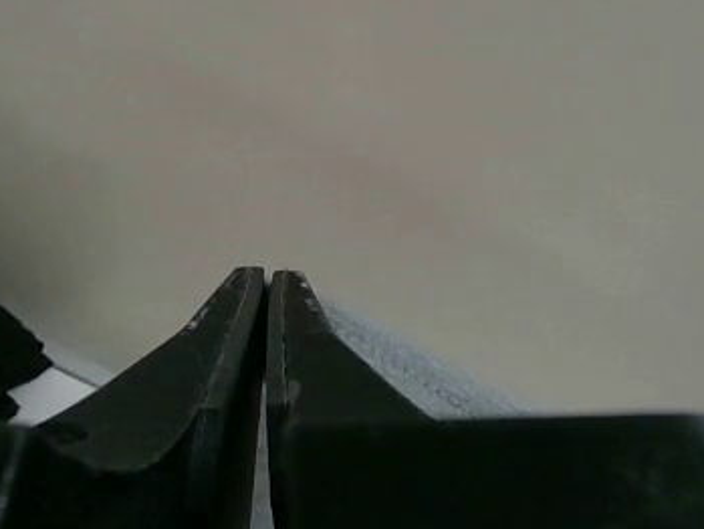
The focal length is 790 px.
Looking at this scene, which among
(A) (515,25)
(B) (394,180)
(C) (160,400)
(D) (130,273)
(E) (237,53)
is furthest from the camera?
(D) (130,273)

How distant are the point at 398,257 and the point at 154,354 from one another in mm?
453

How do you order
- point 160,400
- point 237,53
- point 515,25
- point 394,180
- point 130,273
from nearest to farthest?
point 160,400 → point 515,25 → point 237,53 → point 394,180 → point 130,273

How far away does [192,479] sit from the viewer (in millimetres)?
66

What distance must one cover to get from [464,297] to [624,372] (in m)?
0.132

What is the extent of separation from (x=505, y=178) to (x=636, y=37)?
0.373ft

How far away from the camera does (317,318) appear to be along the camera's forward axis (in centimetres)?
11.8

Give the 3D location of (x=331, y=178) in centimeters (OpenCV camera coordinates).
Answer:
(-1.4, -5.7, 51.6)

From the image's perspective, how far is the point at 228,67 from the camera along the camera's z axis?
0.474 m

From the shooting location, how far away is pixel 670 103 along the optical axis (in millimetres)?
455

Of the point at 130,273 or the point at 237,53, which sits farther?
the point at 130,273

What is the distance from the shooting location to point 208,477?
7.5 cm

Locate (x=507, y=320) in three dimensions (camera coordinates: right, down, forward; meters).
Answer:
(0.110, 0.038, 0.575)

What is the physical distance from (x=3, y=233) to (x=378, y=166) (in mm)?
301

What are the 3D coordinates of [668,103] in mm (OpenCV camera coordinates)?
(180, -92, 455)

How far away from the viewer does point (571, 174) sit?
0.492 meters

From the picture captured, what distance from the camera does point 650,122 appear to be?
0.463 m

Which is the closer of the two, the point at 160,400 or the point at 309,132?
the point at 160,400

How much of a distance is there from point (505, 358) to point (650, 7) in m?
0.275

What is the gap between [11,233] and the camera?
0.587 meters

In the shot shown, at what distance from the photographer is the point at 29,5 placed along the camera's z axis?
463mm
